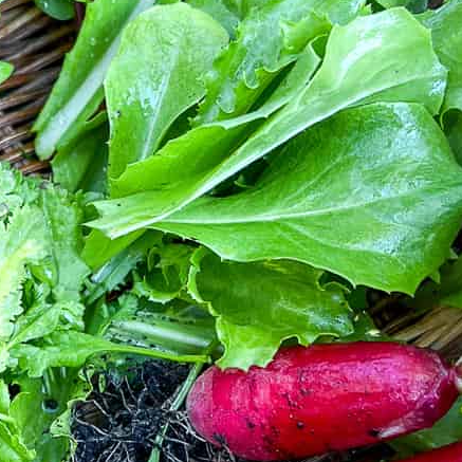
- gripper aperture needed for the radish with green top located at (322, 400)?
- The width across the radish with green top located at (322, 400) works out to 2.3 cm.
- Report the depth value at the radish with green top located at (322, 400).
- The camera is separated from the radish with green top located at (322, 400) by 40.4 cm.
